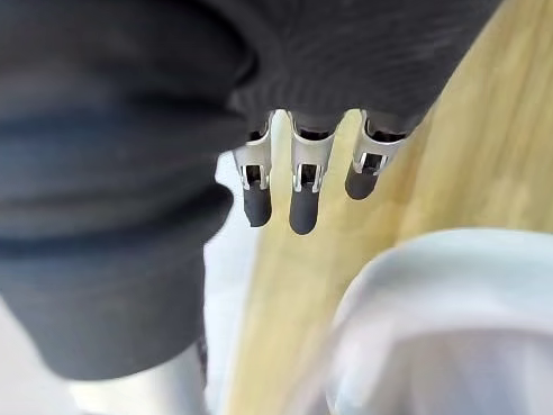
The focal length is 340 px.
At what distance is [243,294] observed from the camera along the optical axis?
16.1cm

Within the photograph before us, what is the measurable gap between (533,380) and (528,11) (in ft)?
0.41

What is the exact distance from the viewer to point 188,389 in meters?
0.06

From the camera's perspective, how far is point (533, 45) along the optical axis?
0.411 feet

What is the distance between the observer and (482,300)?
0.251 feet

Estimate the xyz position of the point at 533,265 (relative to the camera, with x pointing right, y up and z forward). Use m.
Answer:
(0.060, -0.014, 0.077)

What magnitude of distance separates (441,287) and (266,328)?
62 millimetres

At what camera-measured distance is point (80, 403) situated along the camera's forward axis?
0.05 meters

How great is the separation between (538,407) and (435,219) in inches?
2.98

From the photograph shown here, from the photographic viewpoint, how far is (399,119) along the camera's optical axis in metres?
0.09

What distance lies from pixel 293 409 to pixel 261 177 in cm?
8.4

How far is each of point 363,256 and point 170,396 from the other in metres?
0.08

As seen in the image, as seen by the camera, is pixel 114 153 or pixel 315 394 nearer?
pixel 114 153

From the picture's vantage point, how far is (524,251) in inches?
3.14

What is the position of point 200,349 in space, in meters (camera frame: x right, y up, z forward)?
(-0.015, -0.028, 0.064)

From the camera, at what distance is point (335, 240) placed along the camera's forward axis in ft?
0.38

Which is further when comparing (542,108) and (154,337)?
(542,108)

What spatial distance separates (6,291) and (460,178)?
14.8 centimetres

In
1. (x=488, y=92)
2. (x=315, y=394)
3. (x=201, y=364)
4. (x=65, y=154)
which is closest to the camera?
(x=65, y=154)

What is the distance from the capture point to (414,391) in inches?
3.87

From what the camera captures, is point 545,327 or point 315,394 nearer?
point 545,327

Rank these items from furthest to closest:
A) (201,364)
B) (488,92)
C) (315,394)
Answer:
(488,92), (315,394), (201,364)

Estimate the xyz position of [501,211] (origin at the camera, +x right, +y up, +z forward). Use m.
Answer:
(0.091, -0.002, 0.135)
